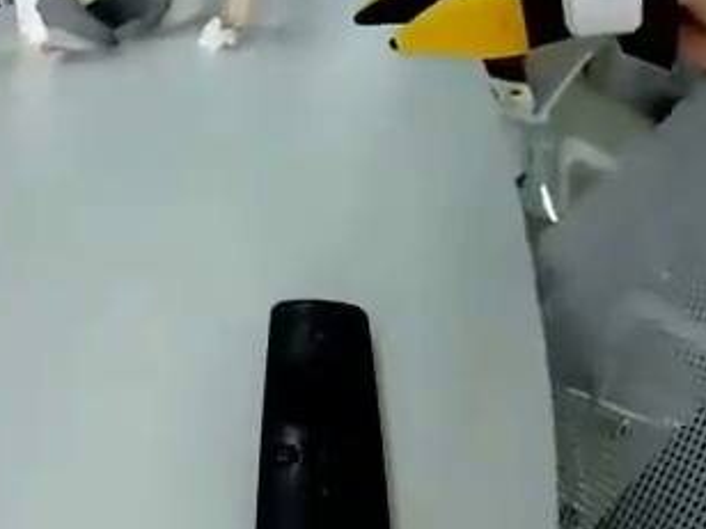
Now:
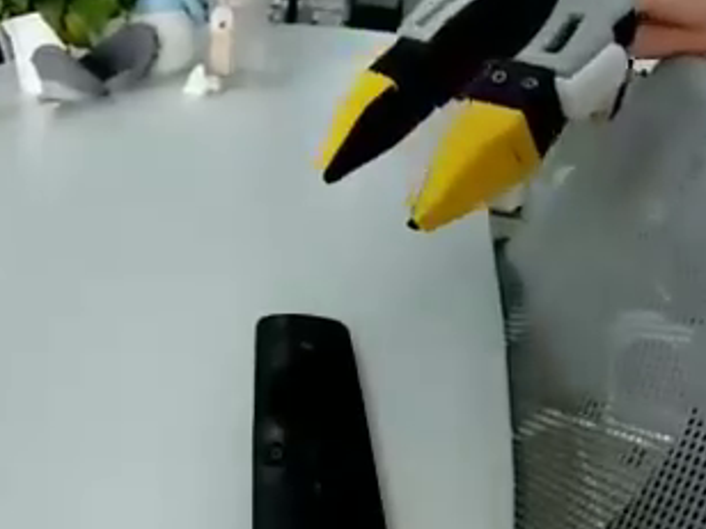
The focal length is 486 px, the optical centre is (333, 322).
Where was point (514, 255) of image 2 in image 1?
[549, 243]
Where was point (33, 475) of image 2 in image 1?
[70, 482]
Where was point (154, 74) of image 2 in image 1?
[166, 24]
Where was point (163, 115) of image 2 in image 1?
[176, 69]
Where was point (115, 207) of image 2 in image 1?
[134, 170]
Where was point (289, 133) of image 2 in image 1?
[312, 96]
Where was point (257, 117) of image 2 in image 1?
[277, 76]
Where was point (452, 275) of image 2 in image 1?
[491, 265]
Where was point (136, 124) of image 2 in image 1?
[148, 78]
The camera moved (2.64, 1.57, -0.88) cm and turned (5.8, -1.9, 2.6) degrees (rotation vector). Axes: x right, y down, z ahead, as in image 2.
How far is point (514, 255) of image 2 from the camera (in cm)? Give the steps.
Match in image 1: (549, 243)
Lens distortion: too large to triangulate
Estimated depth ≈ 26.0 cm
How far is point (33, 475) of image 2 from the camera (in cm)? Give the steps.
Match in image 1: (70, 482)
Lens distortion: too large to triangulate
Estimated depth ≈ 13.8 cm
